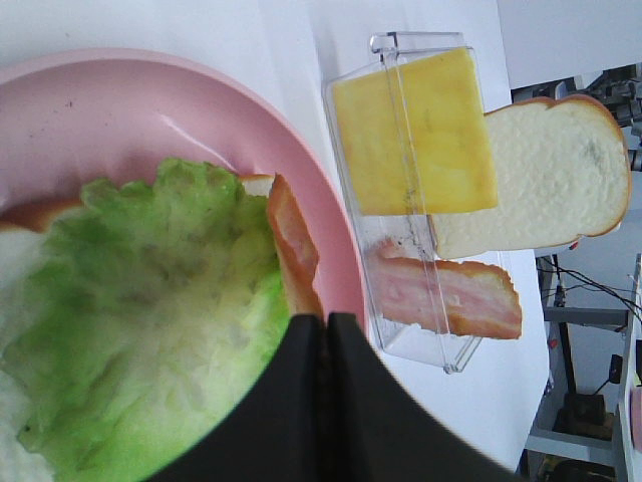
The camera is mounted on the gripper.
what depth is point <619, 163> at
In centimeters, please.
31.5

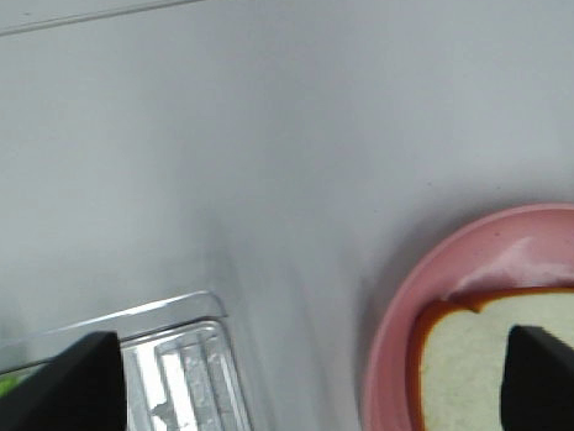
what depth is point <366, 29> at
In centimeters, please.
33.4

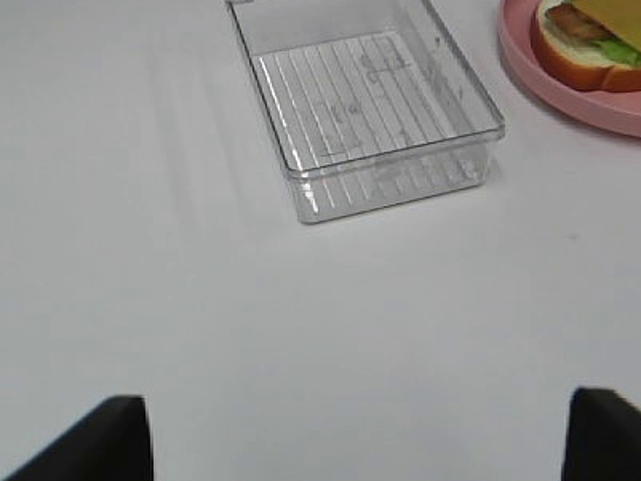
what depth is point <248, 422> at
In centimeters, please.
39.1

